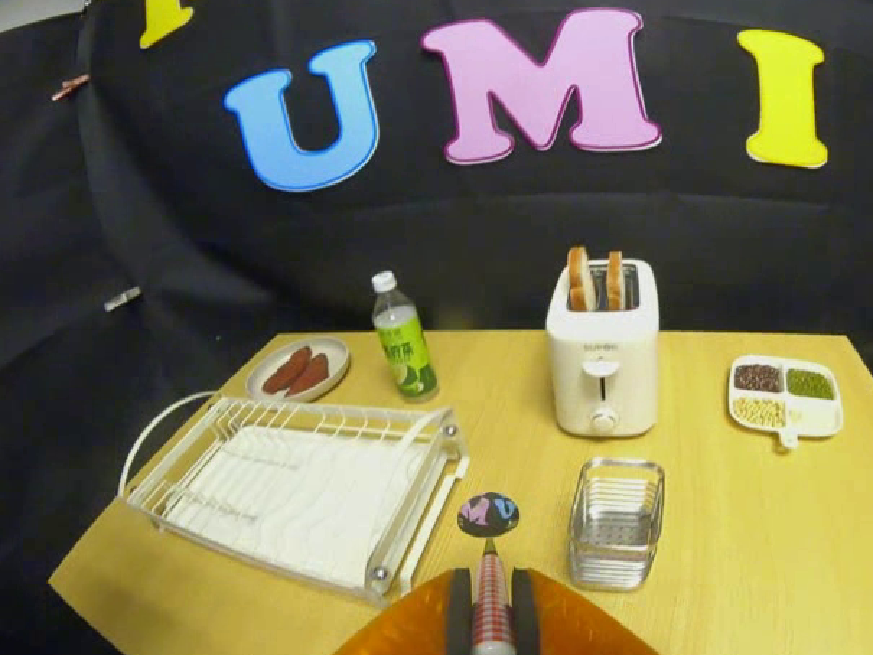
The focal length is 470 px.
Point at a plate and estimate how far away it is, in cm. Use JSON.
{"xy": [328, 345], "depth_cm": 82.9}
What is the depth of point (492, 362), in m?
0.737
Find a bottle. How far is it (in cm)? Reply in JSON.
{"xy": [398, 319], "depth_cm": 59.4}
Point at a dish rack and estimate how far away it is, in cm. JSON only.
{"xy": [295, 485], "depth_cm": 55.3}
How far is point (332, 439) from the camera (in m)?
0.618
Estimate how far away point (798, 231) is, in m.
0.657
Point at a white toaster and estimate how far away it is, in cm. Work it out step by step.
Location: (603, 341)
Edges: (550, 347), (657, 347)
Size in pixels = 657 − 550 = 107 px
Actual size ≈ 11.3 cm
Distance from the camera = focal length × actual size / size in pixels = 470 × 11.3 / 107 = 49.6 cm
